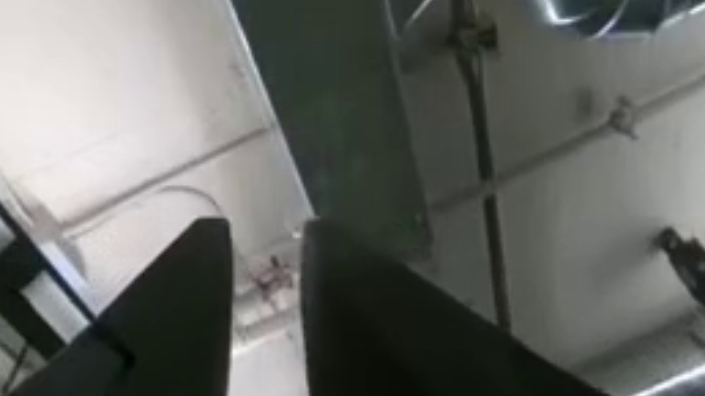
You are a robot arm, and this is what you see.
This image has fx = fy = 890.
Query: Give me the depth of the ceiling near (266,260). Give it in cm. Don't use digits.
Result: two hundred sixty-two centimetres
Query: Need the farther of the spot at pixel (542,214) and the spot at pixel (94,375) from the camera.
Result: the spot at pixel (542,214)
Query: Need to know if the spot at pixel (381,165) is further from the camera than the spot at pixel (643,249). True or false?
Result: false
Query: what is distance of the spot at pixel (118,167) to the camera
Give it in cm. Don't use digits.
Result: two hundred fifteen centimetres
Query: Of the two, the spot at pixel (17,293) and the spot at pixel (392,140), which one is farther back?
Result: the spot at pixel (392,140)
Query: how far is it the ceiling near (266,260) to the spot at pixel (542,214)
Give it in cm. Don't use digits.
Result: ninety centimetres
